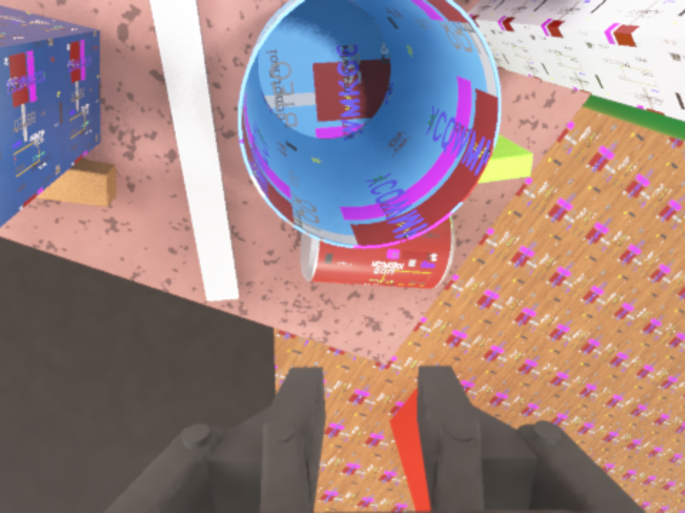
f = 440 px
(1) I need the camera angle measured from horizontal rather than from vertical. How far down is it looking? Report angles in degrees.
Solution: Approx. 59 degrees.
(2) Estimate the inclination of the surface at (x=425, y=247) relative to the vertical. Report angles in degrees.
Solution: Approx. 67 degrees.
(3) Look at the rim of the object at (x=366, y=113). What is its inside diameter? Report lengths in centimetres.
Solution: Approx. 10.2 centimetres.
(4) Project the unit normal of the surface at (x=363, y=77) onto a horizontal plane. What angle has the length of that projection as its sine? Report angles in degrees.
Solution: Approx. 0 degrees.
